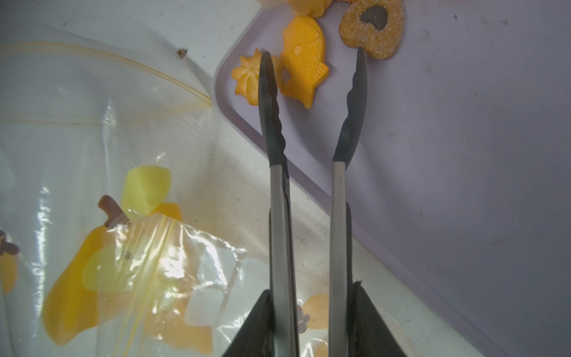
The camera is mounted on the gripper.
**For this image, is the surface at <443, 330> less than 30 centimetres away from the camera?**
Yes.

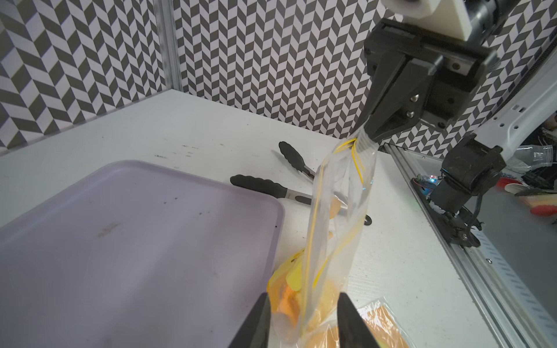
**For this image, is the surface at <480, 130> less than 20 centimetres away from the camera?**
No.

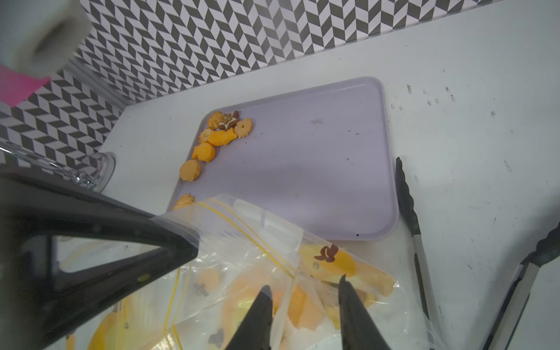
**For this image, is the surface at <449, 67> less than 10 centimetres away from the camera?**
No.

